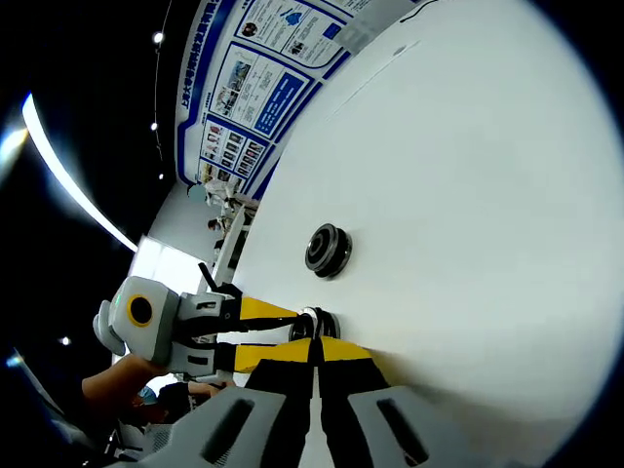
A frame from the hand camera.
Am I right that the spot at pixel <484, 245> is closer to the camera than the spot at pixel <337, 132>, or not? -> yes
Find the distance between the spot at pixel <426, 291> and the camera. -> That's 9cm.
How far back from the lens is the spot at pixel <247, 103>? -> Somewhere near 208cm.
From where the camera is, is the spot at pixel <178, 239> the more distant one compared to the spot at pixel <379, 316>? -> yes
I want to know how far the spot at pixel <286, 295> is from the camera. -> I'd say 23cm.
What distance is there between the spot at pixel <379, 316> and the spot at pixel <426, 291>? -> Roughly 3cm in a straight line.
